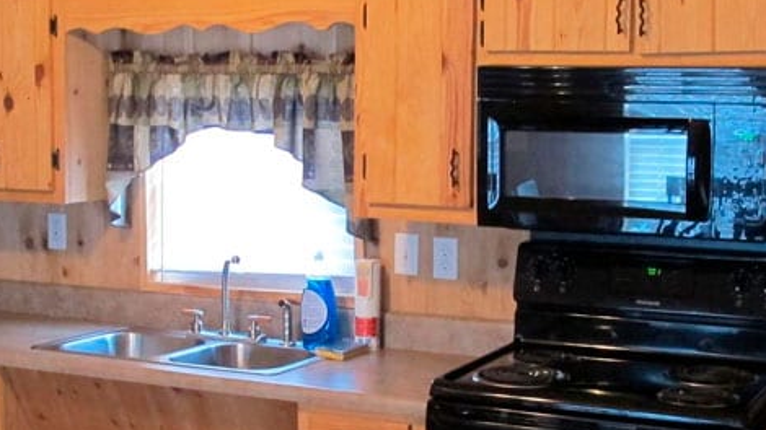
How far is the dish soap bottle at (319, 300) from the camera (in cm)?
411.3
